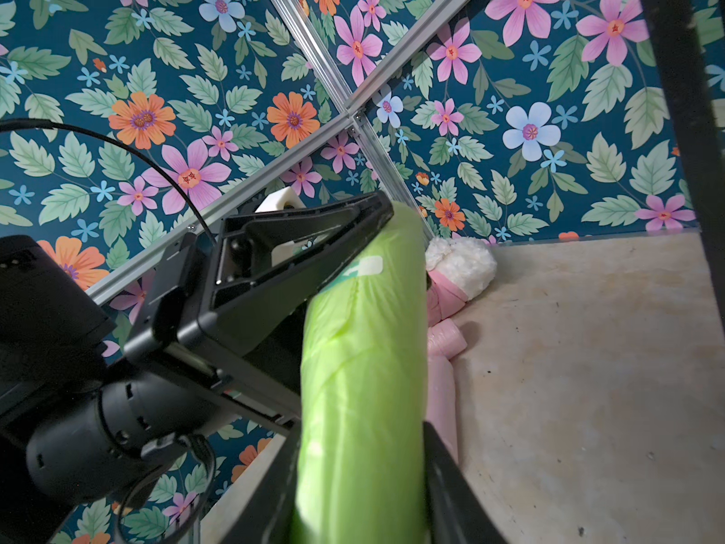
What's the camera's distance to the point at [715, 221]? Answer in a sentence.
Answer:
From the viewpoint of this photo, the point at [715, 221] is 146 millimetres away.
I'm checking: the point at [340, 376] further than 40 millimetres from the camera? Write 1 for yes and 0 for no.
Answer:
1
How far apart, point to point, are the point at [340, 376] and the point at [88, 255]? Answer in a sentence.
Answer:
The direct distance between the point at [340, 376] and the point at [88, 255] works out to 656 millimetres.
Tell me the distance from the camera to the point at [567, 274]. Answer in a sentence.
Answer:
The z-distance from the camera to the point at [567, 274] is 465 millimetres.
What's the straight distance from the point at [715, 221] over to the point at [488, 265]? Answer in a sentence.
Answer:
The Euclidean distance from the point at [715, 221] to the point at [488, 265] measures 334 millimetres.
